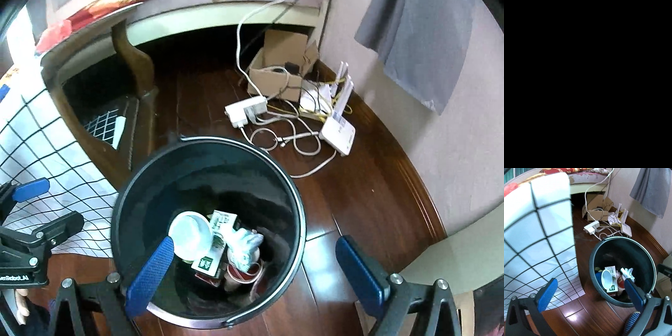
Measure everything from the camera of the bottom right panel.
- Estimate how far from the lens the surface at <623, 216> is.
- 64.5 cm.
- Estimate how far from the lens the black grid at <528, 245> is.
- 7.5 cm.
- Estimate how far from the lens the black round trash bin at <649, 257> is.
- 22.9 cm.
- Estimate how far from the lens the cardboard box at <596, 213> is.
- 64.9 cm.
- Estimate how far from the lens the white router at <626, 228> is.
- 62.6 cm.
- Estimate how far from the lens the power strip at <591, 228> is.
- 58.5 cm.
